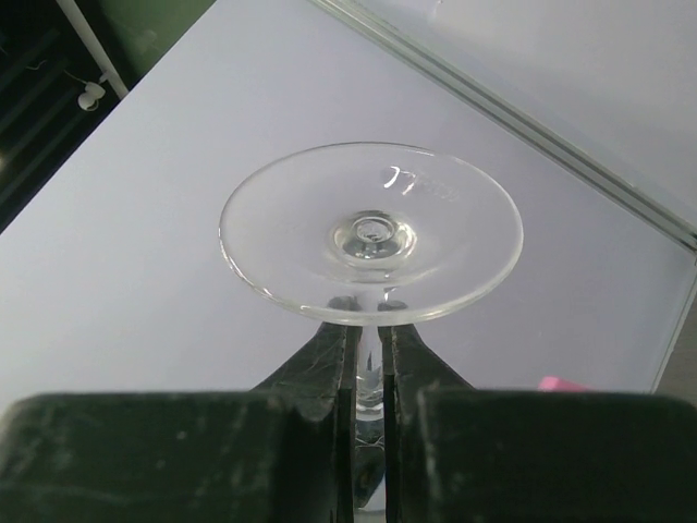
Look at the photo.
Query: How far does the spot at pixel (619, 106) lie from the point of view of this shot (millimetres)? Roughly is fine. Answer in a sentence.
Result: I'd estimate 671 mm.
Query: How far does the spot at pixel (346, 372) lie from the point of view of this shot (millimetres)? Roughly is fine. Answer in a sentence.
Result: The depth is 91 mm.
Query: What's the depth of the spot at pixel (88, 303) in this frame (millimetres)? Roughly is fine. Tell me briefly.
Result: Maybe 682 mm.
Query: Can you tell if the spot at pixel (664, 306) is more than 1000 mm away from the camera? Reply YES or NO.
Result: NO.
Query: The spot at pixel (353, 338) vs the spot at pixel (13, 92), which is nearer the lens? Tell me briefly.
Result: The spot at pixel (353, 338), it seems.
Query: Let me know whether the spot at pixel (86, 148) is farther from the camera than 440 mm. Reply YES or NO.
Result: YES.
